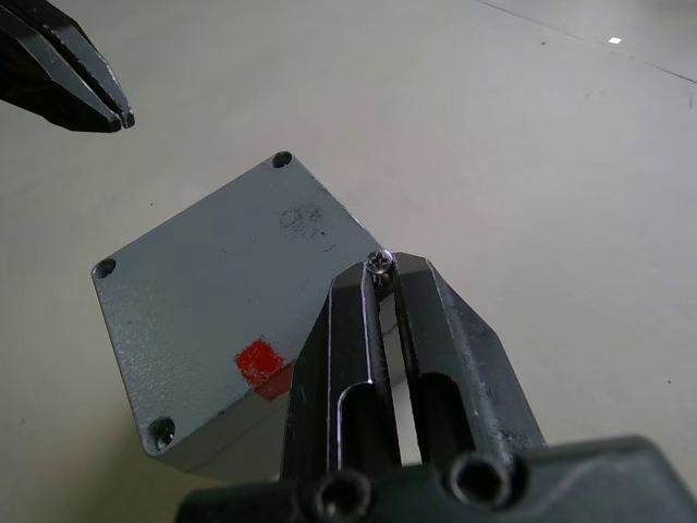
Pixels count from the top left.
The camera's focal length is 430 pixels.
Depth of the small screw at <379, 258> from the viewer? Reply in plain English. The camera sees the small screw at <379, 258> at a depth of 10.1 centimetres.
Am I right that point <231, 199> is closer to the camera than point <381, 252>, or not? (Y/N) N
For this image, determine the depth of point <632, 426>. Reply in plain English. Point <632, 426> appears at a camera distance of 13.3 centimetres.
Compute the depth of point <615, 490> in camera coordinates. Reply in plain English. The photo places point <615, 490> at a depth of 4.6 centimetres.
